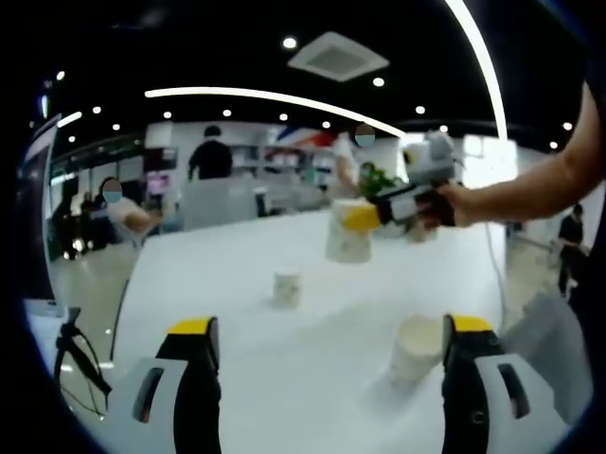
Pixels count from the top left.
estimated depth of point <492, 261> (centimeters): 61
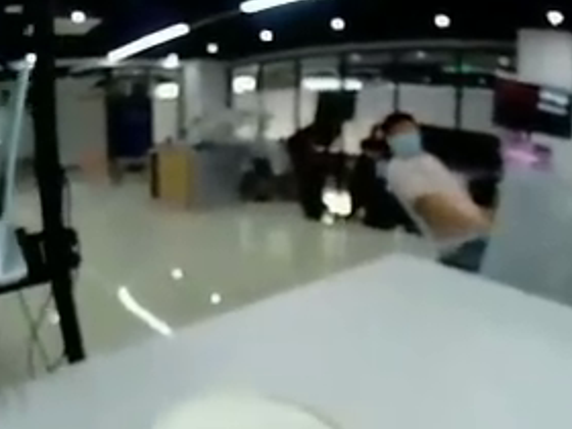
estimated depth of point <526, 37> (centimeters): 419
